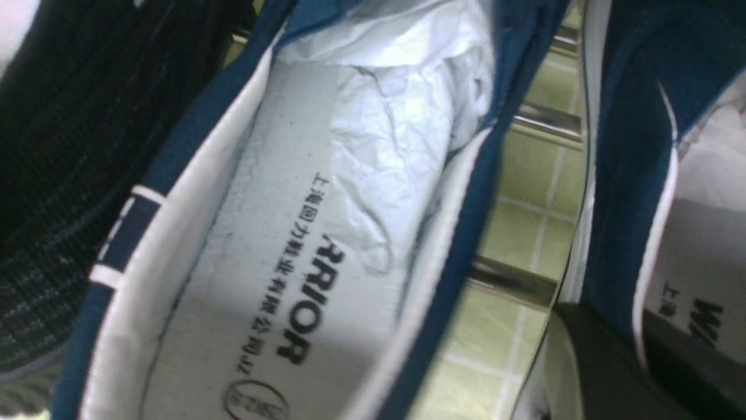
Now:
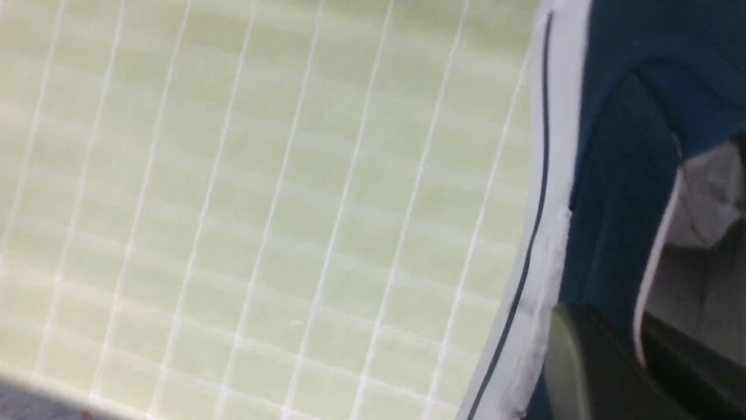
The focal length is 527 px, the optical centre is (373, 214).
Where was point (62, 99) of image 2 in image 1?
out of view
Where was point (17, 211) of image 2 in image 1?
out of view
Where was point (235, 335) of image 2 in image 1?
out of view
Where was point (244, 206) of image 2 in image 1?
out of view
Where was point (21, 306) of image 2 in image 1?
out of view
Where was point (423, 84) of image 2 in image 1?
out of view
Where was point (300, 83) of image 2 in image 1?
out of view
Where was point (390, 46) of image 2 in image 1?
out of view
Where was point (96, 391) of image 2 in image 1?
out of view
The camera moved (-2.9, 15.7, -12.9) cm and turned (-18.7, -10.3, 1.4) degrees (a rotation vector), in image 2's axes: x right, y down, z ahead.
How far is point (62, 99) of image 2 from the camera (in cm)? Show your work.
In image 1: out of view, so can't triangulate
Depth by eye: about 39.8 cm
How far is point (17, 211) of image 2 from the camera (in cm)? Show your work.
In image 1: out of view, so can't triangulate
Depth by eye: about 41.2 cm
